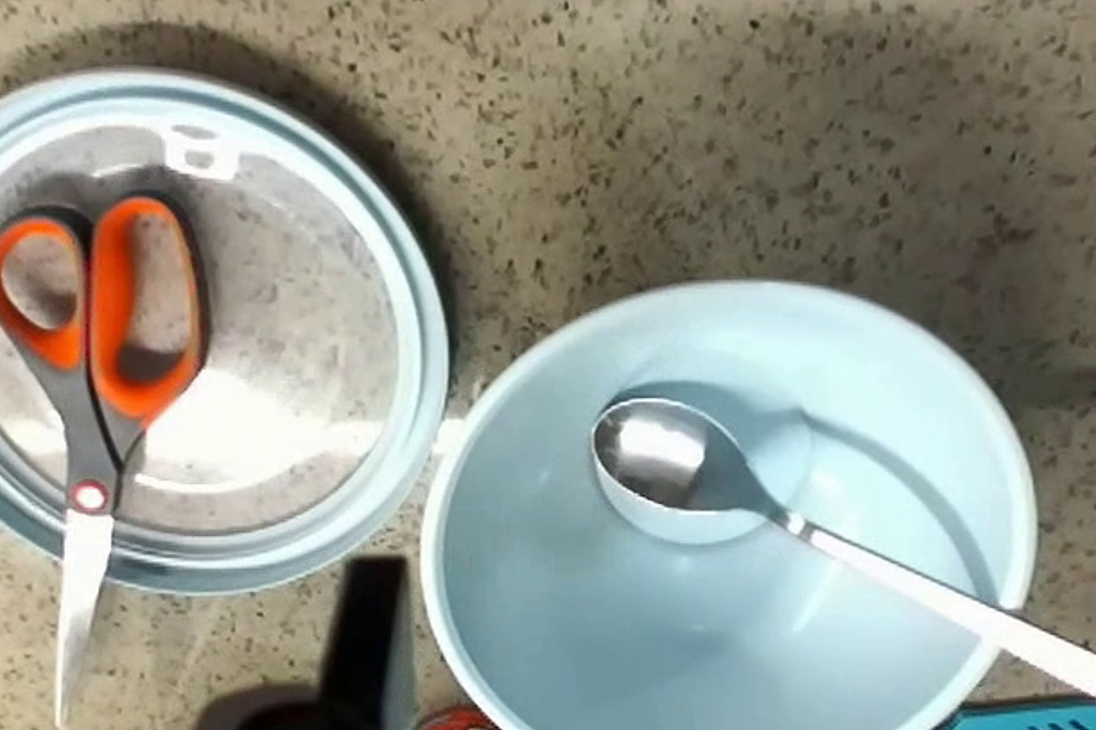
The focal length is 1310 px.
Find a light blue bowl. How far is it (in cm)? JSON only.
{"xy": [707, 669], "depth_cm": 46.0}
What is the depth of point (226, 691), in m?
0.53
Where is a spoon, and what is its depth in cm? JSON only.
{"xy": [668, 454], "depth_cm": 45.0}
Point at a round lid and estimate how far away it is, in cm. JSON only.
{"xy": [277, 463], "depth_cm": 47.4}
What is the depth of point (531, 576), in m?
0.45
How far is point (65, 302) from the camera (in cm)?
43.6
